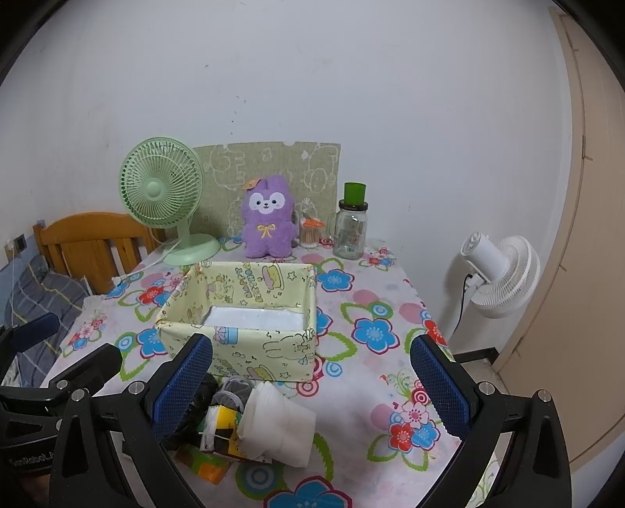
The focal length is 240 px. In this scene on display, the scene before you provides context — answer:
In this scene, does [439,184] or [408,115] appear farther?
[439,184]

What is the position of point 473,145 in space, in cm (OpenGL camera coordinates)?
(52.5, 39.4, -57.1)

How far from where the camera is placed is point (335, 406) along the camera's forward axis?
263mm

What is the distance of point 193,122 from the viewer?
0.54 meters

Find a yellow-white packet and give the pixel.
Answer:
[220, 428]

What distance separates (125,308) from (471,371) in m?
1.56

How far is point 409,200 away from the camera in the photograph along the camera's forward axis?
2.201 feet

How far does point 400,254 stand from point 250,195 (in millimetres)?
504

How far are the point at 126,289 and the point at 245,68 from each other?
64.9 centimetres

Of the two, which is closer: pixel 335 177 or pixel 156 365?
pixel 156 365

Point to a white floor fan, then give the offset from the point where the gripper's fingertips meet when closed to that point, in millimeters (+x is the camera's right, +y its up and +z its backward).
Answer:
(496, 269), offset (558, 31, -436)

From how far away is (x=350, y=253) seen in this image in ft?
1.96

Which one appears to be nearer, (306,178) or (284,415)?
(284,415)

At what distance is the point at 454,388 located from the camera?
0.07 meters

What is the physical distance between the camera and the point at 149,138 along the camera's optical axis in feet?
1.22

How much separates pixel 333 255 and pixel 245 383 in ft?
1.40

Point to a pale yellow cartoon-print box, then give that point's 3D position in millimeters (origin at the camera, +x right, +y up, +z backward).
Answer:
[250, 344], at (-66, -83, -246)

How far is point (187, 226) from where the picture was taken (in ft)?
1.90

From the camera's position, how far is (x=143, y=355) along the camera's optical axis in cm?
30.1

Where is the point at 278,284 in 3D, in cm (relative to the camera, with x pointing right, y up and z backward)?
(-5.2, -2.7, -38.4)
